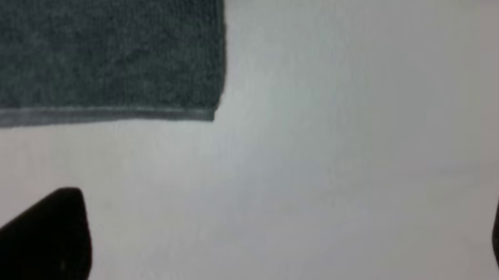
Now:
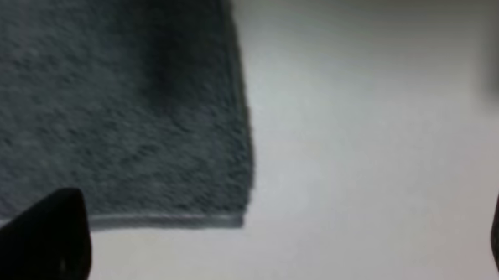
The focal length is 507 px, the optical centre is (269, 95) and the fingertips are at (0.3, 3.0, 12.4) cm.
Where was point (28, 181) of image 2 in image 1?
[33, 75]
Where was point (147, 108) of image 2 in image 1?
[143, 18]
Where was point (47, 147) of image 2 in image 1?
[53, 47]
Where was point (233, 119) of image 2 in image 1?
[214, 30]
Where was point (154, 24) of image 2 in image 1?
out of view
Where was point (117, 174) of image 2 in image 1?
[112, 73]
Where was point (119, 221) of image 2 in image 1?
[110, 113]
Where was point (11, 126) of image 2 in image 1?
[24, 26]
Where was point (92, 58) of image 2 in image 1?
out of view
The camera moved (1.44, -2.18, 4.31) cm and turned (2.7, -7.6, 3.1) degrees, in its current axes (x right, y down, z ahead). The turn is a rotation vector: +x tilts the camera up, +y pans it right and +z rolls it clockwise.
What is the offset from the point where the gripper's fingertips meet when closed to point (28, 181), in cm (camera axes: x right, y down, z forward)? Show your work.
Same point in image 1: (33, 75)
Lens distortion: small
Corrected for the turn = (33, 75) rotated by (-2.7, 7.6, -3.1) degrees = (110, 110)
Disparity in x = 110 - 28 = 82 px
Pixels from centre = 110 - 269 = -159 px
Depth = (focal length * move right - pixels from centre * move ahead) / disparity = (507 * 1.44 - (-159) * 4.31) / 82 = (730.08 - (-685.29)) / 82 = 1415.37 / 82 = 17.3 cm
Right of the camera = (x - centre x) * depth / focal length = (28 - 269) * 17.3 / 507 = -8.2 cm
Down from the camera = (y - centre y) * depth / focal length = (181 - 95) * 17.3 / 507 = 2.9 cm
Offset = (right, down, depth) - fingertips = (-8.2, 2.9, 17.3) - (0.3, 3.0, 12.4) = (-8.5, -0.1, 4.9) cm
Would the fingertips close on that exact spot? no
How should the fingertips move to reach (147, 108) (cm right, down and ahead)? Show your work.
Same point in image 1: (143, 18)
Lens distortion: small
Corrected for the turn = (143, 18) rotated by (-2.7, 7.6, -3.1) degrees = (210, 49)
Disparity in x = 210 - 147 = 63 px
Pixels from centre = 210 - 269 = -59 px
Depth = (focal length * move right - pixels from centre * move ahead) / disparity = (507 * 1.44 - (-59) * 4.31) / 63 = (730.08 - (-254.29)) / 63 = 984.37 / 63 = 15.6 cm
Right of the camera = (x - centre x) * depth / focal length = (147 - 269) * 15.6 / 507 = -3.8 cm
Down from the camera = (y - centre y) * depth / focal length = (108 - 95) * 15.6 / 507 = 0.4 cm
Offset = (right, down, depth) - fingertips = (-3.8, 0.4, 15.6) - (0.3, 3.0, 12.4) = (-4.1, -2.6, 3.2) cm
Would the fingertips close on that exact spot? no
